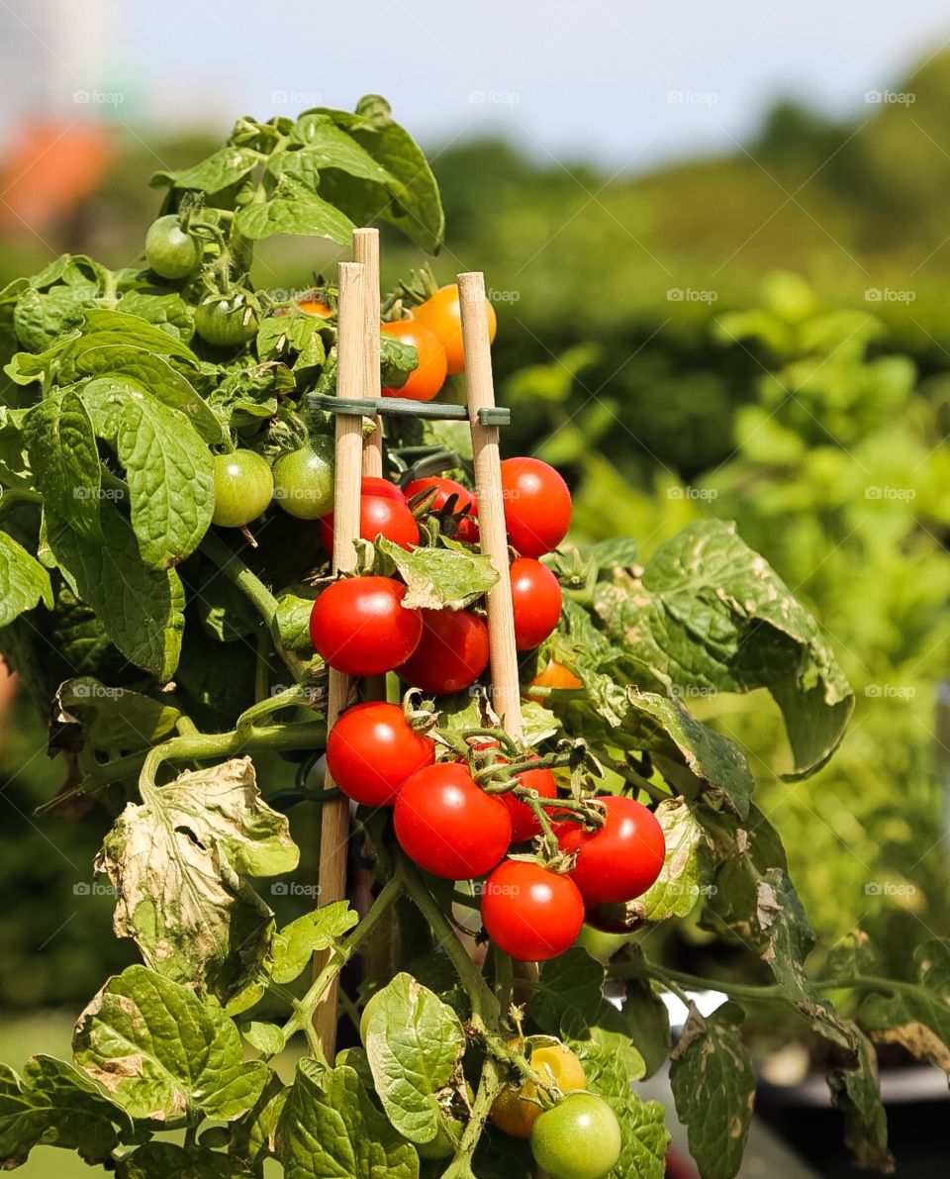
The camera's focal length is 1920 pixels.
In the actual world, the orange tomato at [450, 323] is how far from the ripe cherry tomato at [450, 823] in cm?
About 16.1 cm.
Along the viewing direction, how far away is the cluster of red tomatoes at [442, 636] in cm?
About 49.5 cm.
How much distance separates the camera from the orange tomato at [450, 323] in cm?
About 55.2 cm.
